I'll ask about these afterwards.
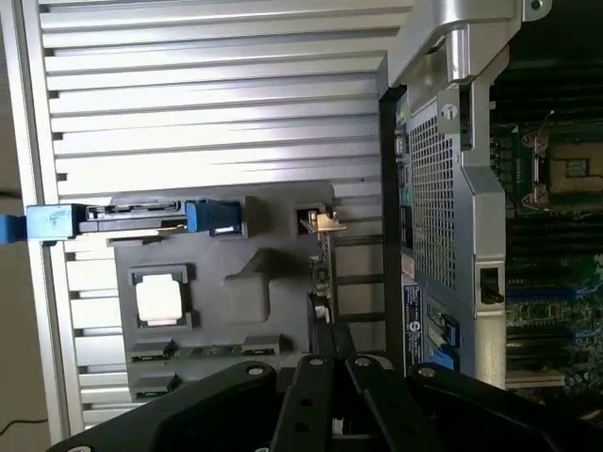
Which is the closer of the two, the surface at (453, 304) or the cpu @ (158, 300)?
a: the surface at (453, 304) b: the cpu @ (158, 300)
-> a
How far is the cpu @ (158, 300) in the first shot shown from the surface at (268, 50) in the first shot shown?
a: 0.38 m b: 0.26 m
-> b
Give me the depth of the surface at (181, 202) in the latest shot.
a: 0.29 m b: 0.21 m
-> b
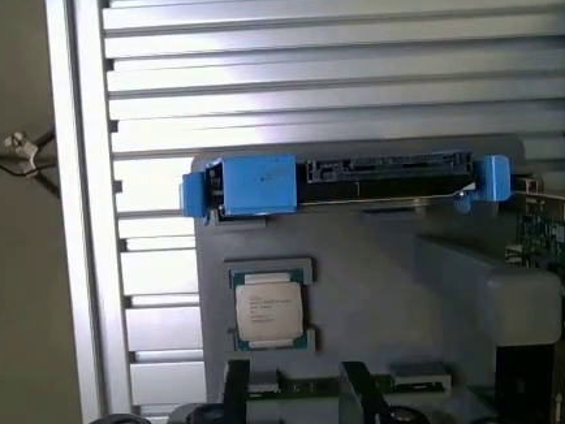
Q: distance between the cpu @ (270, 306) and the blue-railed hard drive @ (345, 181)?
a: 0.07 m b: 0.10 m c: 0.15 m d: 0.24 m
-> c
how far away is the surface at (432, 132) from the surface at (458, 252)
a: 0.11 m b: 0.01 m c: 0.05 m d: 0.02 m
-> a
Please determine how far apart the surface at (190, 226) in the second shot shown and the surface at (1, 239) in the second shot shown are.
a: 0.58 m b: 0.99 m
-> b
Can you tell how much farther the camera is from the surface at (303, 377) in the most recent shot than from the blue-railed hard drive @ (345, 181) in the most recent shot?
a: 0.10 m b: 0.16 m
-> b
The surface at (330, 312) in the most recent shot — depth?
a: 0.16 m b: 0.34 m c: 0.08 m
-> b
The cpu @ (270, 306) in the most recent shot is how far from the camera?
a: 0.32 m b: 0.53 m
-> a
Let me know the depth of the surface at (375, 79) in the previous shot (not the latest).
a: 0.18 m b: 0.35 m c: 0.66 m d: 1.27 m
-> b
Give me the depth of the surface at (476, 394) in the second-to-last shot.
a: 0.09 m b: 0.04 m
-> a
